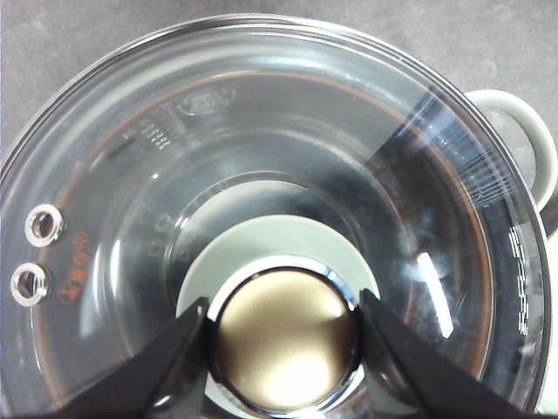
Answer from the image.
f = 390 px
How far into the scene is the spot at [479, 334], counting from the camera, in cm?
~19.2cm.

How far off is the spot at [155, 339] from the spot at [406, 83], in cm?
~14.6cm.

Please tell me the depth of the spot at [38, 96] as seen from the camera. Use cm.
~29.6cm.

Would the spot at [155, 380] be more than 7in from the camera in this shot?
No.

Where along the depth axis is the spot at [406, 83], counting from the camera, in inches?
~7.0in.

